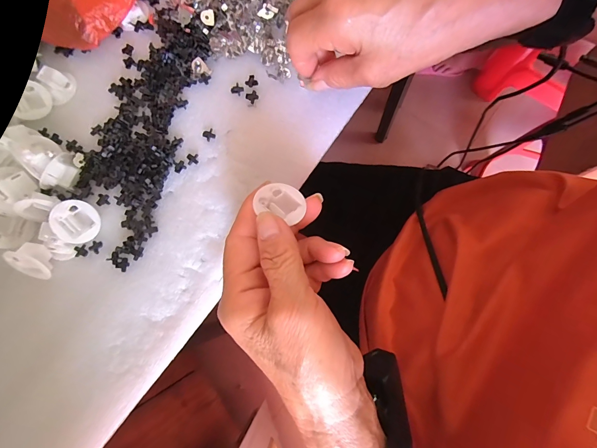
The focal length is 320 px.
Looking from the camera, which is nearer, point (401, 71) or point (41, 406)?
point (401, 71)

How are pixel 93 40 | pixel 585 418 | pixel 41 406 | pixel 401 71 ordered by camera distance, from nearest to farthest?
pixel 585 418 → pixel 401 71 → pixel 41 406 → pixel 93 40

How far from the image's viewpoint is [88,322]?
0.243 m

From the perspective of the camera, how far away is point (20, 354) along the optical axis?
0.239 m

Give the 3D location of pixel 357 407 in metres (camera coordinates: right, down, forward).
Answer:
(0.031, 0.094, 0.163)

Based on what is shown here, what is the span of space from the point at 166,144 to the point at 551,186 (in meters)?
0.332

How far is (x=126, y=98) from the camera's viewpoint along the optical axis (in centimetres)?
27.5

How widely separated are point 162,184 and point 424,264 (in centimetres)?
23.3

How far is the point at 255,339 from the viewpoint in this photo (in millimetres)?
163

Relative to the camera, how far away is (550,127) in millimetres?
440

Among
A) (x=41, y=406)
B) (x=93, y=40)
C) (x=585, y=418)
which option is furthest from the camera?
(x=93, y=40)

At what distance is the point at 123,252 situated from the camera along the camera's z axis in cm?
24.6

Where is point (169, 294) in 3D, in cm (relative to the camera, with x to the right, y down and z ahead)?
(-9.9, 5.4, 24.3)

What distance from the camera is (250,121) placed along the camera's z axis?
264 mm

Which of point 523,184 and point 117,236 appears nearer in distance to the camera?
point 117,236

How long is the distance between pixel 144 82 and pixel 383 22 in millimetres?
204

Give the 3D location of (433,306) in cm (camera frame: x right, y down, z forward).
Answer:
(10.9, 6.6, 25.7)

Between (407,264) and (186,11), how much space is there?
300 millimetres

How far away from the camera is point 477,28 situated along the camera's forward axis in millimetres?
179

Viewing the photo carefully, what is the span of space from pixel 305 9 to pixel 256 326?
0.201 metres

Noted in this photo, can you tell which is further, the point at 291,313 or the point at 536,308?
the point at 536,308

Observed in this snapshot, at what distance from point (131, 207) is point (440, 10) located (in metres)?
0.248

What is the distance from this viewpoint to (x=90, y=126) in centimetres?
27.2
